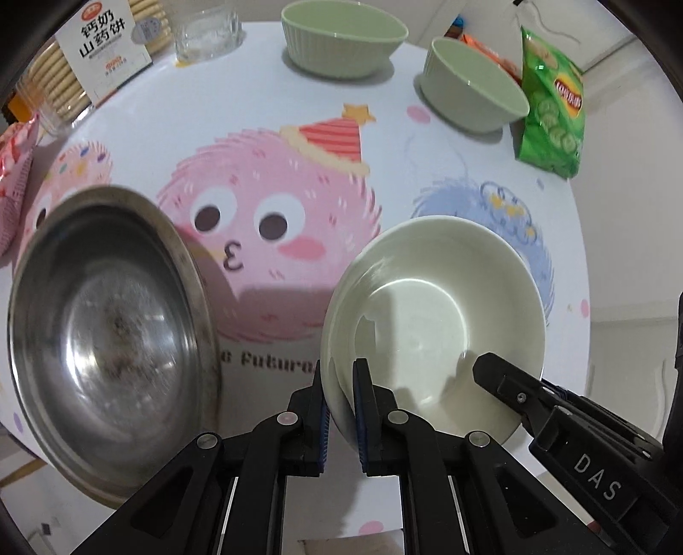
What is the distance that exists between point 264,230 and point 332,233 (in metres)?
0.044

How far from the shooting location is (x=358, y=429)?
0.261 ft

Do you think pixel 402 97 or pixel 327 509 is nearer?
pixel 327 509

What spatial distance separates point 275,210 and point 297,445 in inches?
5.47

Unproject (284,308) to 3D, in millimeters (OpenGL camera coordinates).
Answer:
(-35, -5, -156)

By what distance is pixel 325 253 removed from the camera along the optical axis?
0.164 metres

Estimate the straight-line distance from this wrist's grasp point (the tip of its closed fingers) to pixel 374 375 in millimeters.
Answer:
24

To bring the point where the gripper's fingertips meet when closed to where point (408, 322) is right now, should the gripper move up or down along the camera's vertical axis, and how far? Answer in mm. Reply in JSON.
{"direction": "up", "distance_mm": 22}

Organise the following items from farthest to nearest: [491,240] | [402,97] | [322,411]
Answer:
1. [402,97]
2. [491,240]
3. [322,411]

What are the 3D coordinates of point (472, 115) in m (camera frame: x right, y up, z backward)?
(0.117, 0.168, -0.173)

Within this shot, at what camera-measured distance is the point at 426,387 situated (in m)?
0.147

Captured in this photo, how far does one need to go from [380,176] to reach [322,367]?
5.88 inches

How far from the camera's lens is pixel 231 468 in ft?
0.205

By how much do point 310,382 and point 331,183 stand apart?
133 mm

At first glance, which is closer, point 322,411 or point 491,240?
point 322,411

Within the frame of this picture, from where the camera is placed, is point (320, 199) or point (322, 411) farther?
point (320, 199)

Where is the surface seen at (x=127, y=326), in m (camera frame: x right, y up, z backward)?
(-0.141, -0.017, -0.129)

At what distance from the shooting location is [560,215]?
0.230 meters

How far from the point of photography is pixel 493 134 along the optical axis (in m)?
0.216

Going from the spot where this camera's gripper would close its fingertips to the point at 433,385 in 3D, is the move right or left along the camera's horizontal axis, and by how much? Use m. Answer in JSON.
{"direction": "right", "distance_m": 0.055}

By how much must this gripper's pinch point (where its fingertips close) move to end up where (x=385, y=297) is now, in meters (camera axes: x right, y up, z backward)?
(0.024, 0.036, -0.016)

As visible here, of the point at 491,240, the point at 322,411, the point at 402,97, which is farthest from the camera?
the point at 402,97

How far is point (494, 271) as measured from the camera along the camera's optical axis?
11.8cm

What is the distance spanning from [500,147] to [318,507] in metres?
0.378

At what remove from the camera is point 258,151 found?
6.33 inches

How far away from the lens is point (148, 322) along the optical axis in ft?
0.438

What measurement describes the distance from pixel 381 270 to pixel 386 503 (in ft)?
0.573
